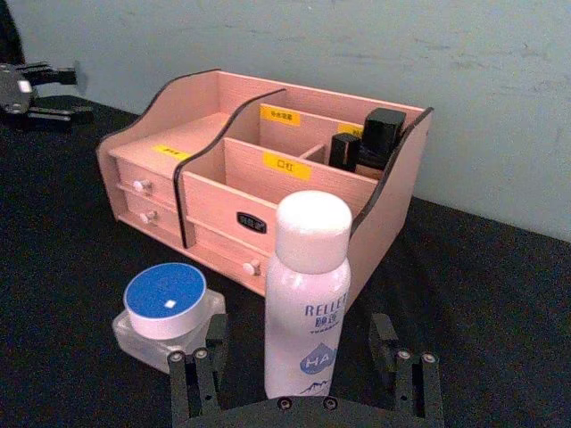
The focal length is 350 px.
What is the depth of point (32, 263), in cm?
33.6
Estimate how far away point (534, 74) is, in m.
0.35
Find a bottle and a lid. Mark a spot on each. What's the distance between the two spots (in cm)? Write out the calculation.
Bottle: at (308, 278), depth ≈ 16.3 cm
Lid: at (314, 218), depth ≈ 15.5 cm
Difference in the image plane ≈ 2.8 cm
Depth difference = 16.3 − 15.5 = 0.8 cm
Total distance = √(difference in the image plane² + depth difference²) = √(2.8² + 0.8²) = 2.9 cm
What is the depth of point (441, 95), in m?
0.41
